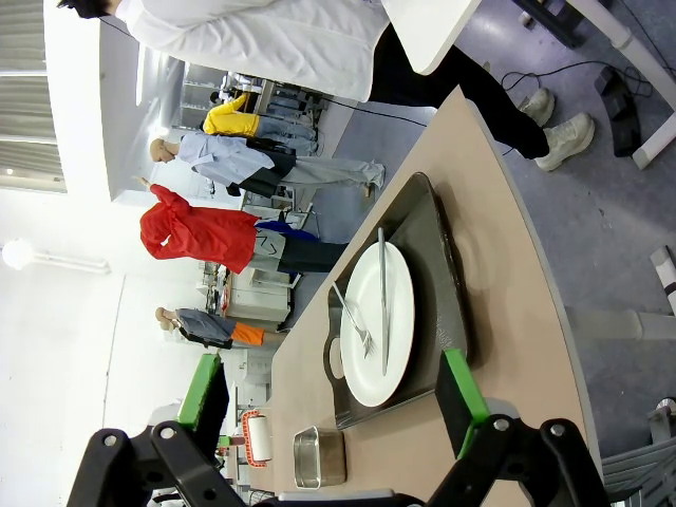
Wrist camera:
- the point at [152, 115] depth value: 421 cm.
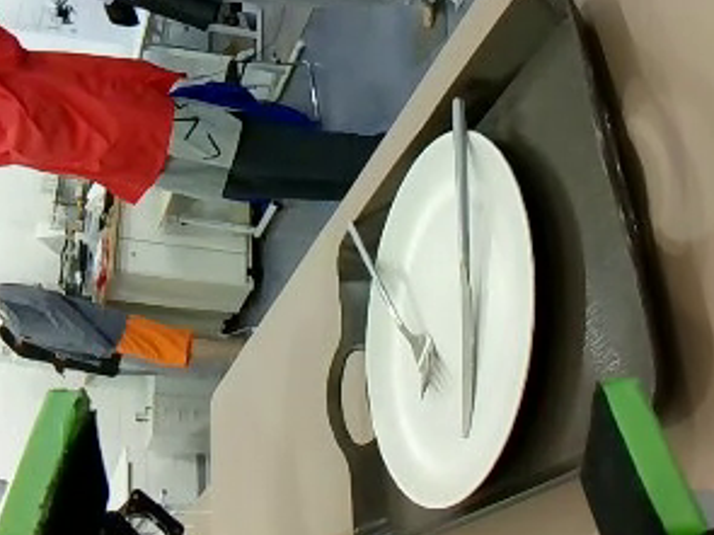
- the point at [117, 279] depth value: 460 cm.
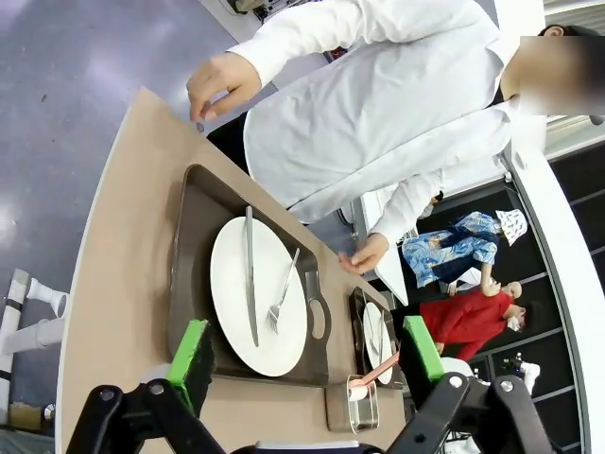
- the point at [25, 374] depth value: 72 cm.
